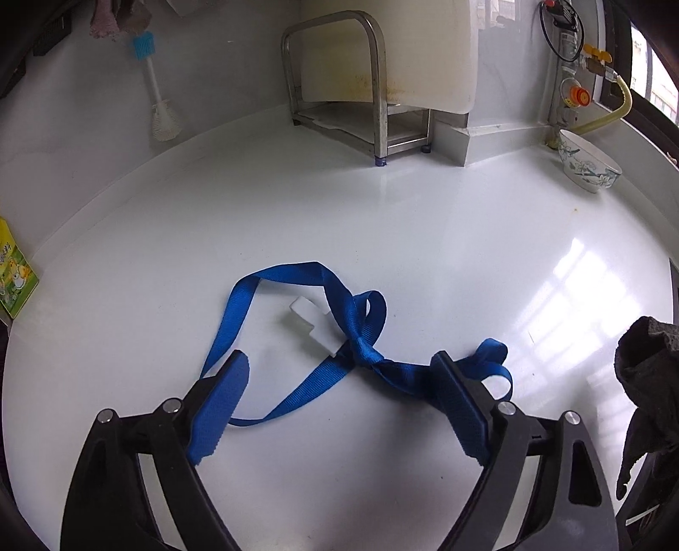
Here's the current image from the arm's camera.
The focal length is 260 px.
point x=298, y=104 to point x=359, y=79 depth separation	0.135 m
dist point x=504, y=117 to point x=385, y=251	0.283 m
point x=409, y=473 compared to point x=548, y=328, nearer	point x=409, y=473
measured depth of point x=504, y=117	0.239 m
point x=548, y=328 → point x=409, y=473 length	0.122 m
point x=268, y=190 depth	0.234 m
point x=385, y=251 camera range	0.172 m
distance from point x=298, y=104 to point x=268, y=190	0.216 m
